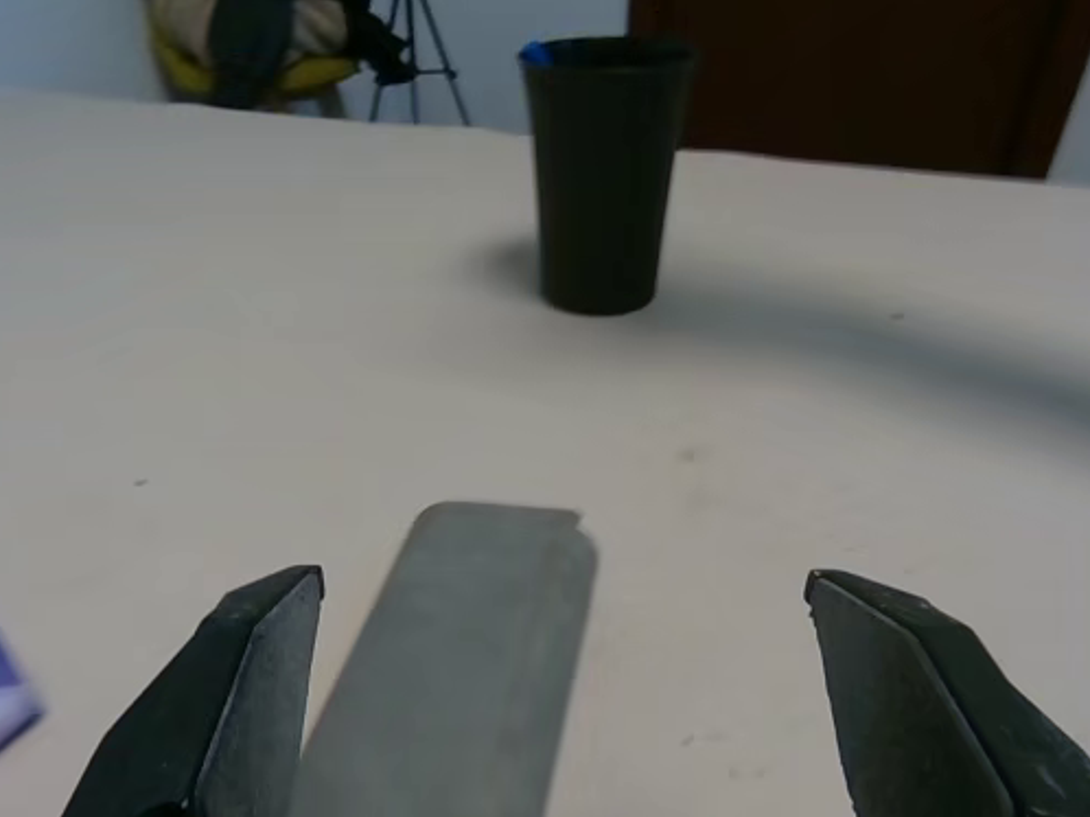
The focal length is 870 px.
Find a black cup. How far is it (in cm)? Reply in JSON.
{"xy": [607, 97], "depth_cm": 36.1}
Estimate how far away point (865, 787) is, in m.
0.100
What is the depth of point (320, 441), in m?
0.348
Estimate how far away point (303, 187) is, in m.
0.628
